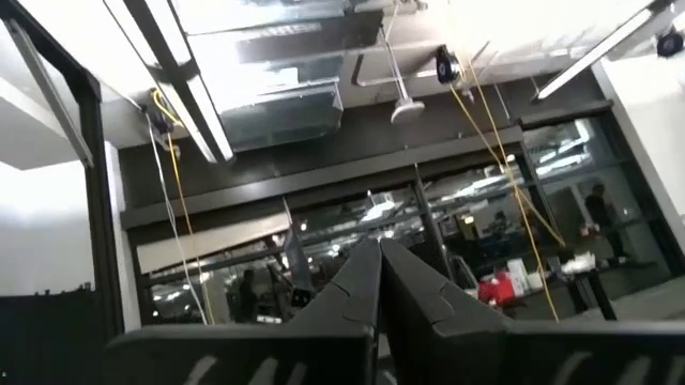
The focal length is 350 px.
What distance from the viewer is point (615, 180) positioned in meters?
4.729

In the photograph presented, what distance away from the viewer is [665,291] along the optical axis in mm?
3949

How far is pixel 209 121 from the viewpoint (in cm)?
210.2

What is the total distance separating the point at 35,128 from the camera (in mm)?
2745

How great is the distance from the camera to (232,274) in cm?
367.0

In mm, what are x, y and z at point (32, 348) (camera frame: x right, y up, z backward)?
(-2366, -1153, -2569)

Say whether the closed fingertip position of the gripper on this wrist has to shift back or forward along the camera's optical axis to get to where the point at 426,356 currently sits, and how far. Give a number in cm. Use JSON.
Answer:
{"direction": "back", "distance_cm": 4.7}

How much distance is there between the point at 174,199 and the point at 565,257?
3.772 meters

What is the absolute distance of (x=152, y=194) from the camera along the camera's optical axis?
3635 millimetres

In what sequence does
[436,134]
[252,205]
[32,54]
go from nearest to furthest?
[32,54] → [252,205] → [436,134]

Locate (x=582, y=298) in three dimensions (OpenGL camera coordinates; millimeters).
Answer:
(2575, -1157, -3786)

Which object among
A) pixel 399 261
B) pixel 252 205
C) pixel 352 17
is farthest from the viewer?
pixel 252 205

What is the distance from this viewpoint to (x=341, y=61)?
2639 millimetres

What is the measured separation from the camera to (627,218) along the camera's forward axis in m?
4.630

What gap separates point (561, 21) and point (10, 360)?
5.610m

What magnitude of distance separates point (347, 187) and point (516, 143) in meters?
2.394

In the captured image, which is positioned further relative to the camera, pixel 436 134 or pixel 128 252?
pixel 436 134

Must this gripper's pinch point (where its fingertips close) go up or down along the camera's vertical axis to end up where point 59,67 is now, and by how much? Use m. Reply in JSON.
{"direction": "up", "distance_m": 0.297}

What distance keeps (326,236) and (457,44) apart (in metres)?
2.487

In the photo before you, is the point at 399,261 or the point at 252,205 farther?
the point at 252,205

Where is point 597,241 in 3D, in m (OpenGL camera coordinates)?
(3.277, -0.622, -4.528)

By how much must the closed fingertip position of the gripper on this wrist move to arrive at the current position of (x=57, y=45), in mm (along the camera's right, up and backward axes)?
(-620, 329, -607)

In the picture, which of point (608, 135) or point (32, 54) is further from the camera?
point (608, 135)

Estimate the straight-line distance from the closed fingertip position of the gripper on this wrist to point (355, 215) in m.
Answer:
3.975

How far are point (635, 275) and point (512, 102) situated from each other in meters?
2.666

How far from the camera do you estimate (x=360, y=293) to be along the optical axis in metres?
0.069

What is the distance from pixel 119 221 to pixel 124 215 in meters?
0.080
